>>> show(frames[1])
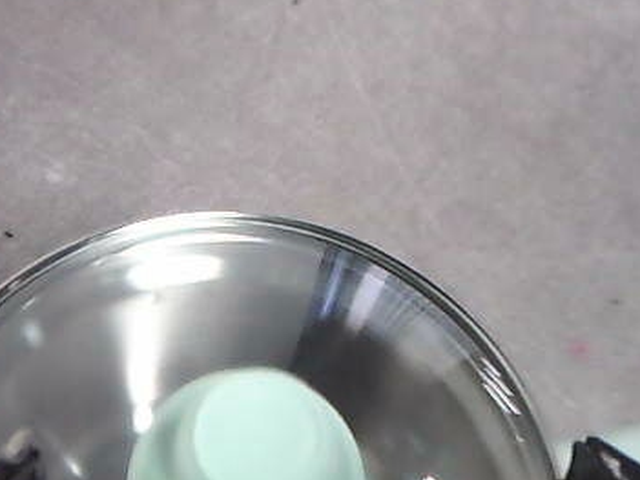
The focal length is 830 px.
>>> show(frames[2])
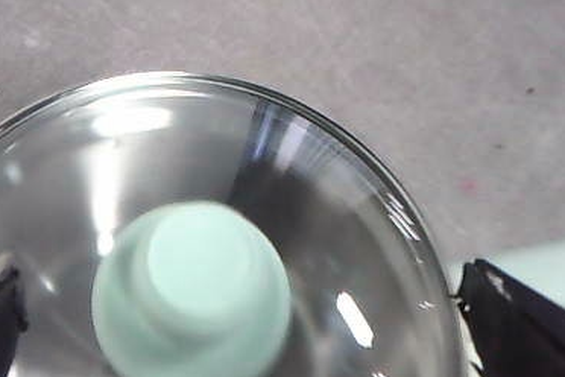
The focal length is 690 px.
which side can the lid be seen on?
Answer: left
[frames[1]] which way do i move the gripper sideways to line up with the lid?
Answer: left
